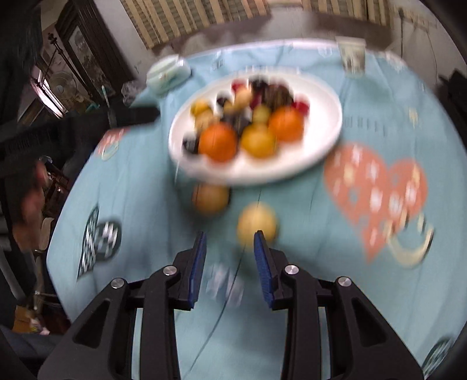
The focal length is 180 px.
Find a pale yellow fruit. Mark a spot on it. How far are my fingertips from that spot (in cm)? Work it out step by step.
Where the fingertips would meet: pixel (232, 240), depth ≈ 12.9 cm
Pale yellow fruit: pixel (256, 217), depth ≈ 15.5 cm
Forward = object depth - fingertip depth = 15.5 - 12.9 = 2.6 cm
Right of the fingertips ≈ 2.1 cm
Down from the fingertips ≈ -1.4 cm
Distance = √(forward² + right² + down²) = √(2.6² + 2.1² + (-1.4)²) = 3.6 cm
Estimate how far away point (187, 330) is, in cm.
14.2
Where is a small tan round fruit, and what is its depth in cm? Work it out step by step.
Pixel: (210, 199)
Edges: (192, 197), (228, 203)
Apparent span = √((228 - 192)² + (203 - 197)²) = 36 px
Physical span ≈ 3.9 cm
Depth = focal length · physical span / apparent span = 180 · 3.9 / 36 = 19.5 cm
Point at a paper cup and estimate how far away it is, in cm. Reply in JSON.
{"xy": [354, 67], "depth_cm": 24.3}
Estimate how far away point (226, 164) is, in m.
0.225
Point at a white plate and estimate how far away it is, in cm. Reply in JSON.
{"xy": [323, 124], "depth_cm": 20.4}
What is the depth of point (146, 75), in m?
0.399
